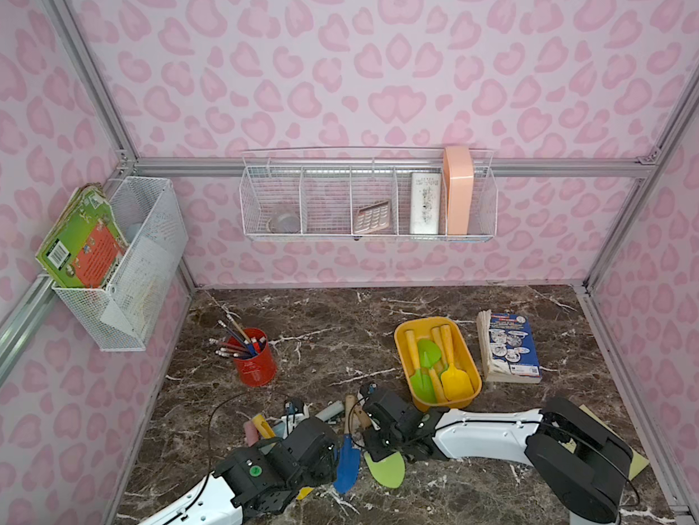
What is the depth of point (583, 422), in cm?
51.8
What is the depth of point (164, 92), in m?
0.863
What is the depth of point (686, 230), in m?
0.918
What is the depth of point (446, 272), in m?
1.253
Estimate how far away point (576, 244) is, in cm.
117.6
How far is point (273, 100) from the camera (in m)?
0.886
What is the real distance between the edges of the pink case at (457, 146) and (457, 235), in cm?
18.2
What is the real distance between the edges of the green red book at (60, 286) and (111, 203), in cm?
18.4
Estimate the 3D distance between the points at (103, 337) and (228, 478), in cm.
44.7
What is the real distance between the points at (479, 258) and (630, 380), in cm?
50.1
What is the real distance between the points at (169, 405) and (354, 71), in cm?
84.5
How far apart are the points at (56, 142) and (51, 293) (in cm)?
28.7
